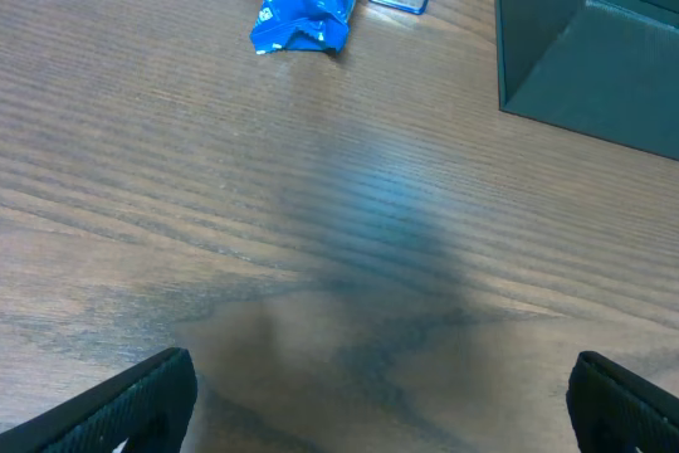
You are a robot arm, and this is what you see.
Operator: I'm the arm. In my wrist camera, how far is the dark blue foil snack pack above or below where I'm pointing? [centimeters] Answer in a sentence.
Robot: Offset is 7.4 centimetres up.
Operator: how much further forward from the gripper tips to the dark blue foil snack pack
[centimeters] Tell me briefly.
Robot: Something like 18.5 centimetres.
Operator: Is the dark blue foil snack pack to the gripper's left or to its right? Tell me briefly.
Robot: Going by the photo, left.
